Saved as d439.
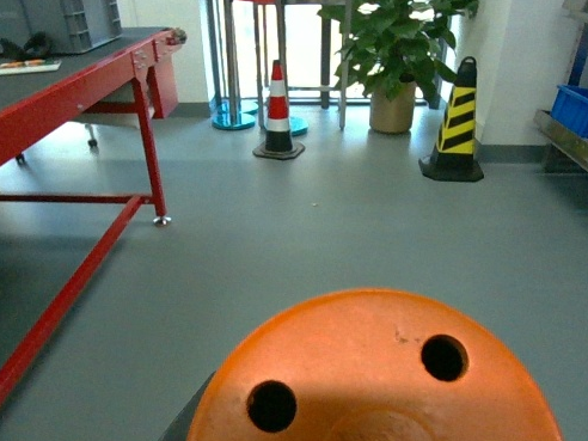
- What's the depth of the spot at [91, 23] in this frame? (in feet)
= 6.2
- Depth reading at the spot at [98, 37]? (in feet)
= 6.3
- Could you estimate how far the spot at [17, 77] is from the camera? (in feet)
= 4.9
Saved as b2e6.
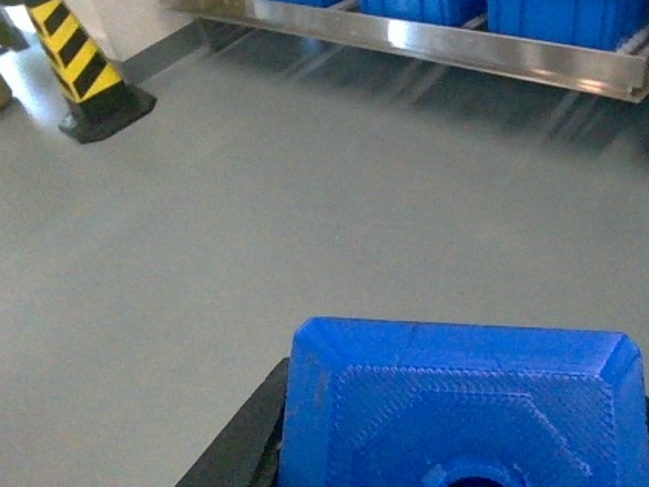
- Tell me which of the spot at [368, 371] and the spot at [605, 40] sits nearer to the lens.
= spot at [368, 371]
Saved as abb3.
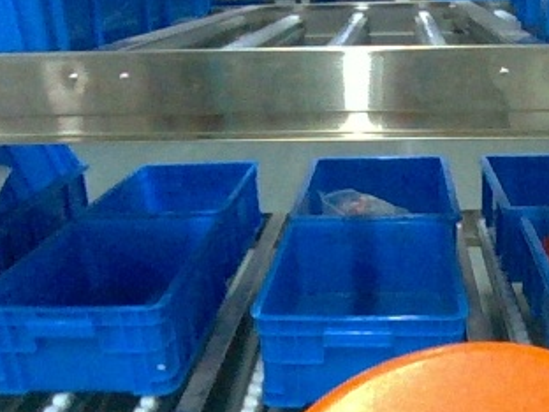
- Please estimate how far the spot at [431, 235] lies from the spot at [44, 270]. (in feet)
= 2.5
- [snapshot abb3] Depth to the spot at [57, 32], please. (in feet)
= 2.8
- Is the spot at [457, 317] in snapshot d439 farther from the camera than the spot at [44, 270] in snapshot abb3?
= No.
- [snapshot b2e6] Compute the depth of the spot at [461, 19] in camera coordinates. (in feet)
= 5.4
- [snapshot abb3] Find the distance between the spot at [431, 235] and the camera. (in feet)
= 4.5
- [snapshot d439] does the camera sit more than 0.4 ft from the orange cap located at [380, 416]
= No.
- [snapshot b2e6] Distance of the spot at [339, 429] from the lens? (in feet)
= 0.2
